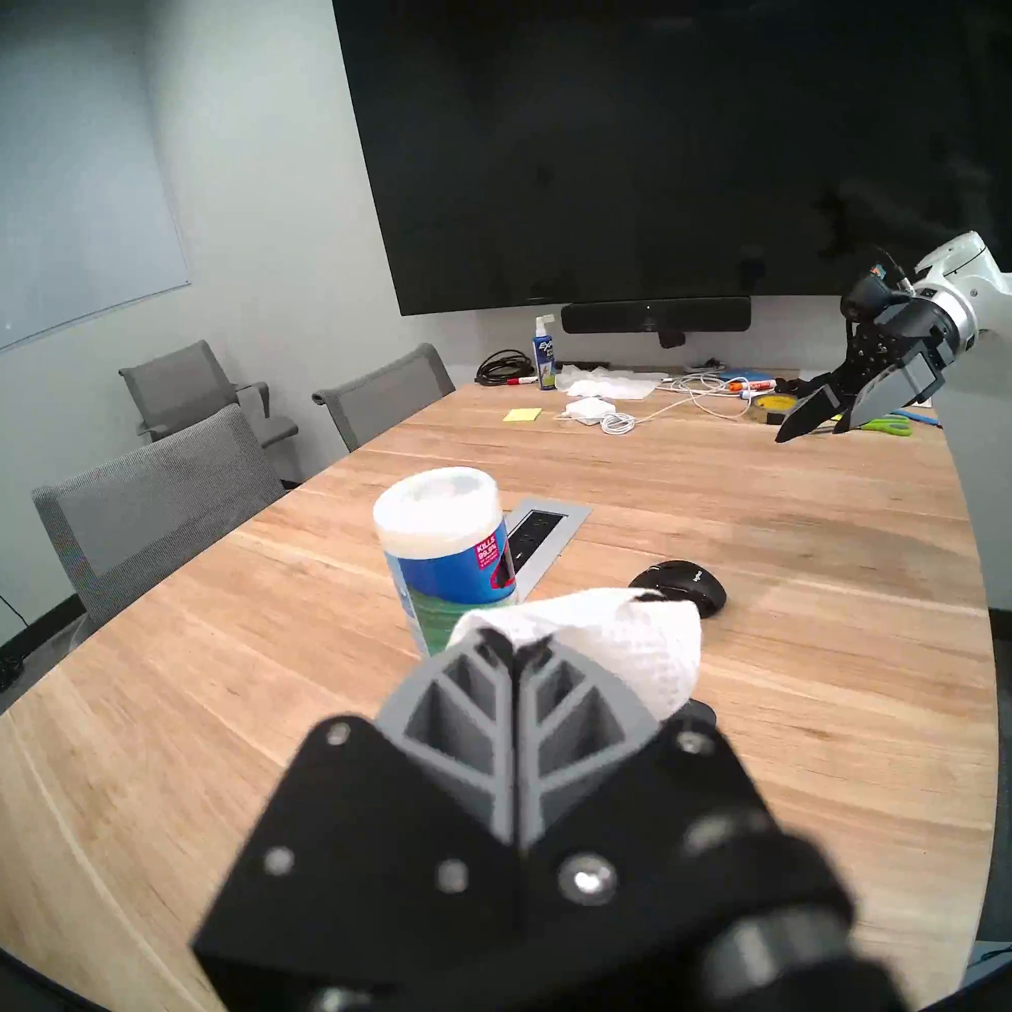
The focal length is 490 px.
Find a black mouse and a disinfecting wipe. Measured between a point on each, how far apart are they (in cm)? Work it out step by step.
Black mouse: pixel (681, 581), depth ≈ 53.3 cm
Disinfecting wipe: pixel (440, 525), depth ≈ 37.4 cm
Gap in the image plane ≈ 24.6 cm
Depth gap = 53.3 - 37.4 = 15.9 cm
Total distance = √(gap in the image plane² + depth gap²) = √(24.6² + 15.9²) = 29.3 cm
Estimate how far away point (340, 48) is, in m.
1.18
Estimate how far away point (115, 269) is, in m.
1.94
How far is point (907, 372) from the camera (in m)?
0.33
